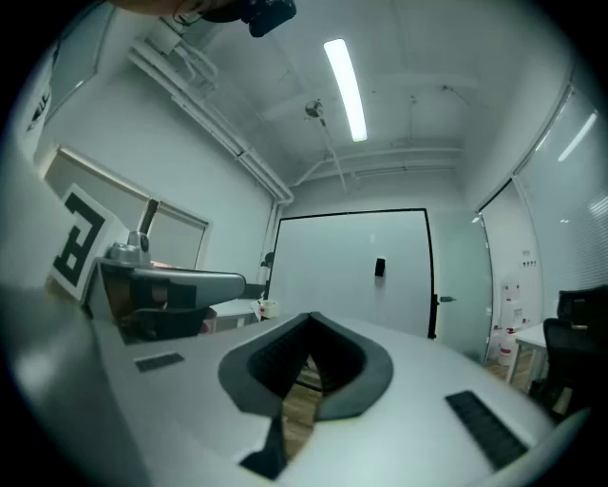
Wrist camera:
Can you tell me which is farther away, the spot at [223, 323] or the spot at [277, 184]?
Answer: the spot at [277, 184]
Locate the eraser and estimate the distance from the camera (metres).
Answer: [379, 269], 0.80m
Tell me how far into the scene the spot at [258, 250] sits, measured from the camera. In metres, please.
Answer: 2.53m
